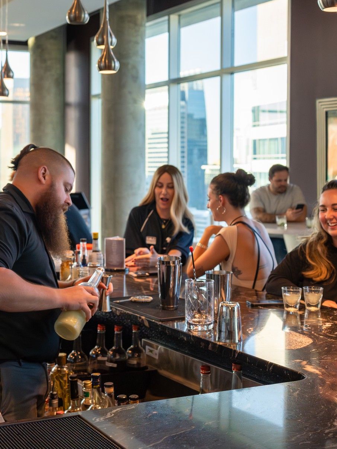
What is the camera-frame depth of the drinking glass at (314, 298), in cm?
267.2
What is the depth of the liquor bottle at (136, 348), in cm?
289.8
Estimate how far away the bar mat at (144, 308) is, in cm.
263.3
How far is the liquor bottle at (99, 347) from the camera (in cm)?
295.3
